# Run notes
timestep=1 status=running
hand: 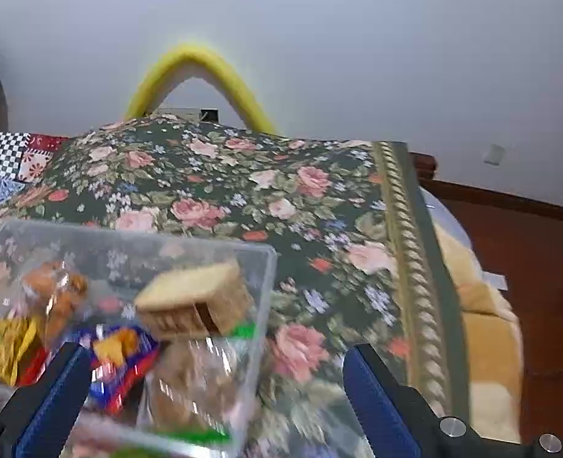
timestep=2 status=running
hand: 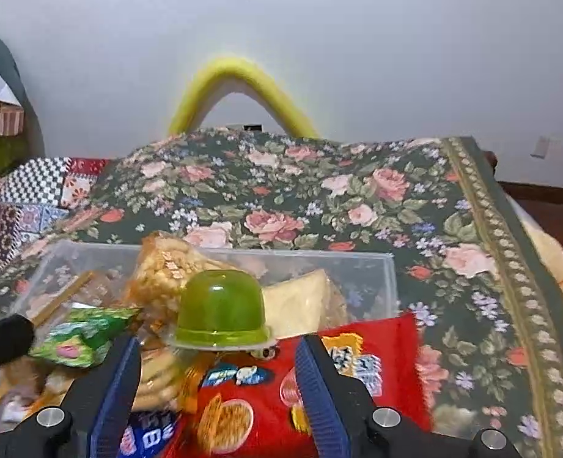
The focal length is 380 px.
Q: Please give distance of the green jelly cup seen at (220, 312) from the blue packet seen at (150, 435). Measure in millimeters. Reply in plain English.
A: Looks like 77 mm.
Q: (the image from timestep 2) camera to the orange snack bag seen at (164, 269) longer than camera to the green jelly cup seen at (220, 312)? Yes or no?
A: yes
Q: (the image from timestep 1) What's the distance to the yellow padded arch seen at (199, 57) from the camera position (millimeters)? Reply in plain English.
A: Looks like 1242 mm.
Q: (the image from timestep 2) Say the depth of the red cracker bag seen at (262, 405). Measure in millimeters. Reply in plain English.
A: The red cracker bag seen at (262, 405) sits about 146 mm away.
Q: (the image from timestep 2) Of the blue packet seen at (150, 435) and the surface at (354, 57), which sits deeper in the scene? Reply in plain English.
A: The surface at (354, 57) is deeper.
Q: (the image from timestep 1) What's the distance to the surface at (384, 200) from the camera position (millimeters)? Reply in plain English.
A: Close to 480 mm.
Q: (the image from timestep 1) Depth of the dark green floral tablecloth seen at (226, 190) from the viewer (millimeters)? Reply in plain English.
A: Around 516 mm.
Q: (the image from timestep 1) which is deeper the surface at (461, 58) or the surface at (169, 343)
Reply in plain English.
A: It's the surface at (461, 58).
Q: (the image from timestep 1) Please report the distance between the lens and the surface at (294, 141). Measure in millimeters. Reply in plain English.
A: Close to 728 mm.
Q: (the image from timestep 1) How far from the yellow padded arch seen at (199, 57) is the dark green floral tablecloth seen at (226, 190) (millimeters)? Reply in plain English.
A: Around 943 mm, point to point.
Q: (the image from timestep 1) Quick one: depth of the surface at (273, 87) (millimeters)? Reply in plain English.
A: Depth: 1332 mm.
